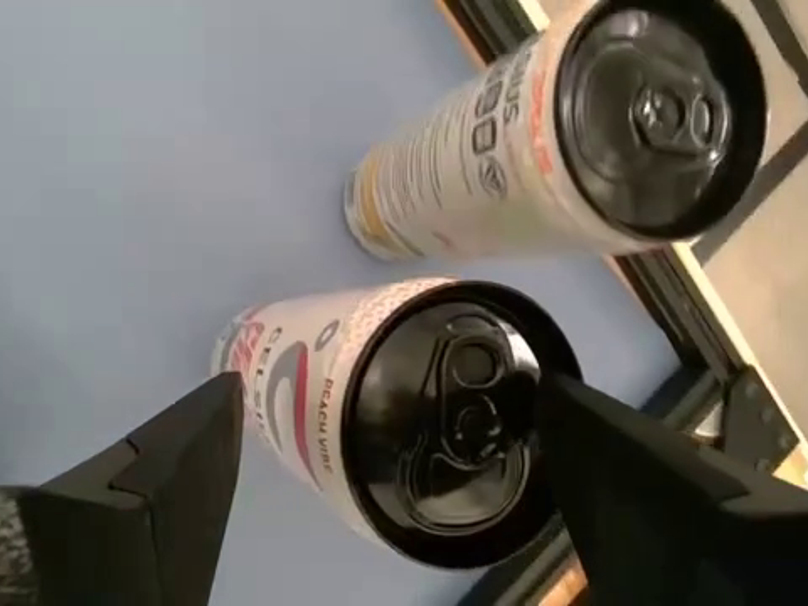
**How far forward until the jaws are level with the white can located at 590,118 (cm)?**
2.4 cm.

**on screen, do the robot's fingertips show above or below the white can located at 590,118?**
Below.

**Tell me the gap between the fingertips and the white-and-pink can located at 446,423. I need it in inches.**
0.6 in.

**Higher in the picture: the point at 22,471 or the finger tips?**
The finger tips.

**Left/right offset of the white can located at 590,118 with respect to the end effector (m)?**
0.040 m right.

